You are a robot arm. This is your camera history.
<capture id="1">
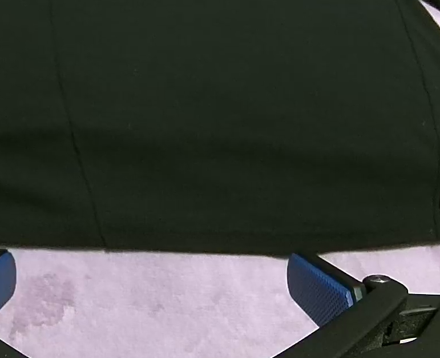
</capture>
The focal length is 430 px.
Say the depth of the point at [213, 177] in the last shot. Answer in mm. 239 millimetres
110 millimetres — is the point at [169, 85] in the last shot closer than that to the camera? no
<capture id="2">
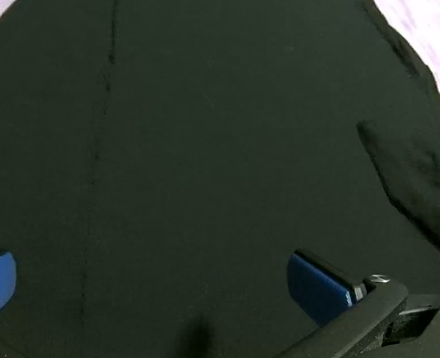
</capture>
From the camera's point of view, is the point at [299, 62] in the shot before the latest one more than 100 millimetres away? yes
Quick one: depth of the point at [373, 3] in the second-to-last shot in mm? 361 millimetres
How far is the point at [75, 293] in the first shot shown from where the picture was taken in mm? 201 millimetres
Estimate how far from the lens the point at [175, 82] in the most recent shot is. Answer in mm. 229 millimetres
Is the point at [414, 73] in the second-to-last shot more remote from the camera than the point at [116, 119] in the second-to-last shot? yes
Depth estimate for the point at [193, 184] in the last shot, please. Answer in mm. 203 millimetres
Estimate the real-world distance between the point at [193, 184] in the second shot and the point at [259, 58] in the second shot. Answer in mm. 128 millimetres
